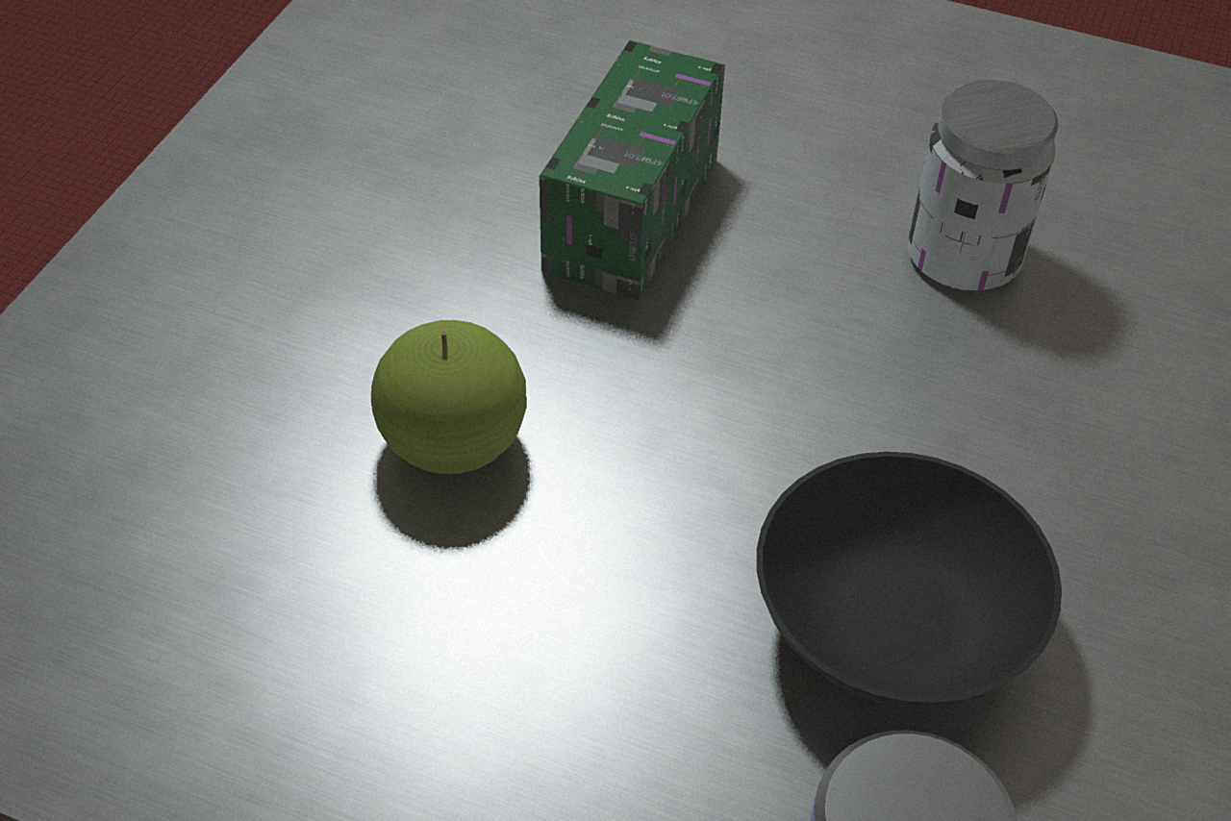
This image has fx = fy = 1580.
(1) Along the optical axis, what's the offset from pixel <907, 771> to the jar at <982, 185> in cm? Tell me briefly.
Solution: Around 17.4 centimetres, I think.
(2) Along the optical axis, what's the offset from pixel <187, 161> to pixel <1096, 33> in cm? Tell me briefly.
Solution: Around 118.3 centimetres, I think.
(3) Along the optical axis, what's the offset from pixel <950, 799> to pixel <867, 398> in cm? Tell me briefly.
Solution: Around 19.2 centimetres, I think.
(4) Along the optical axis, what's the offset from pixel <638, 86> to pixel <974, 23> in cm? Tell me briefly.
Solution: Around 17.1 centimetres, I think.
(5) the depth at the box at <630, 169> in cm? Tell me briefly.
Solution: That's 85.9 centimetres.
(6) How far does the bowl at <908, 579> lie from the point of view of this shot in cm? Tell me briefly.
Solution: Around 77.0 centimetres.
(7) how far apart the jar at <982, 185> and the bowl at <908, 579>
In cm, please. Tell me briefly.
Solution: About 22.2 centimetres apart.
